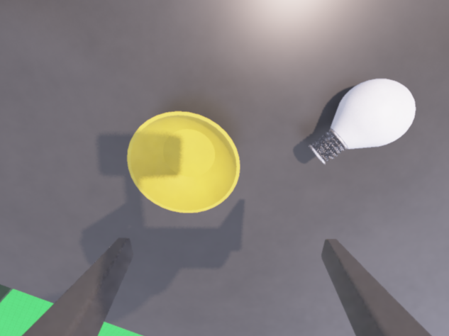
How far is the bulb at (368,117) from the bowl at (183,162)? No need to be exact.
=> ~184mm
Compute the depth of the bulb at (368,117) in camera coordinates. No need to be exact.
=> About 188mm.
need distance point (10,108) to point (210,276)
No need to be exact.
=> ~327mm
